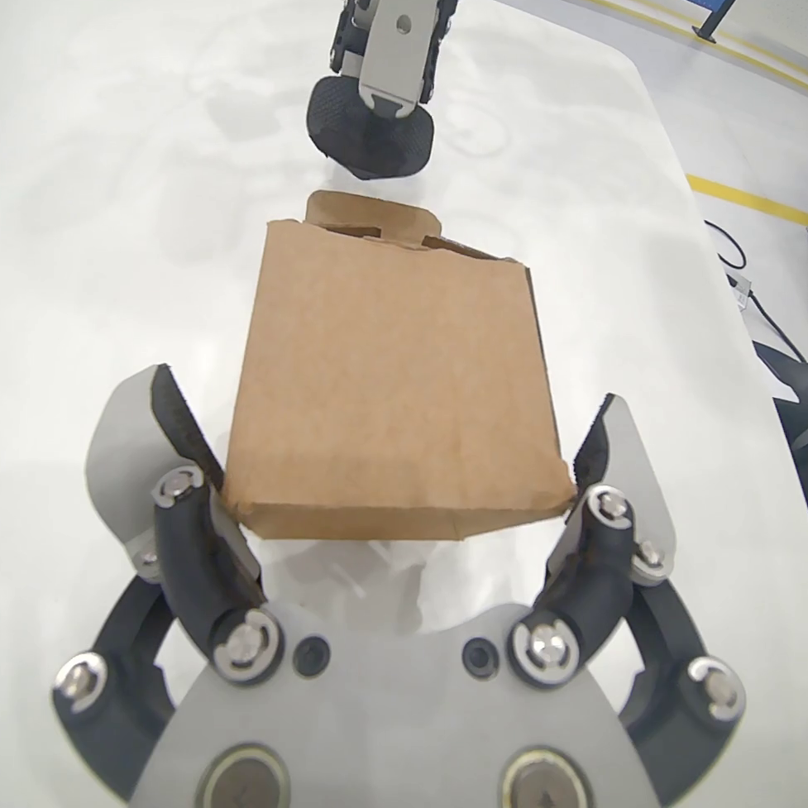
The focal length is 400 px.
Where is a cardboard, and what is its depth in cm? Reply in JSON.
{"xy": [393, 408], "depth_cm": 9.2}
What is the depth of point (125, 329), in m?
0.17
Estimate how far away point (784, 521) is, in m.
0.21
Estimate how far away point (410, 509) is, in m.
0.09
